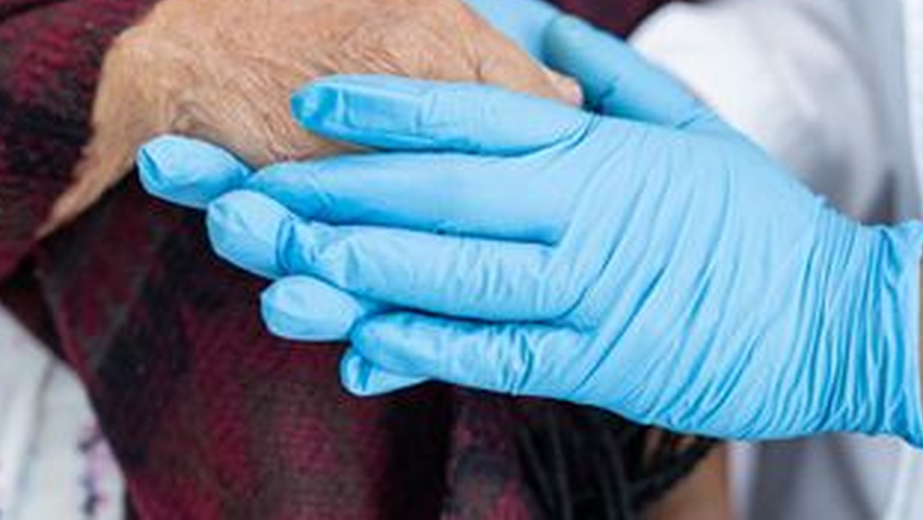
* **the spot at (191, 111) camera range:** 66cm.
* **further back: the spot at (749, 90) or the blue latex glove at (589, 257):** The spot at (749, 90).
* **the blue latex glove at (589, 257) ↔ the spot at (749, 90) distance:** 19cm.
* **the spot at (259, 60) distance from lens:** 66cm.
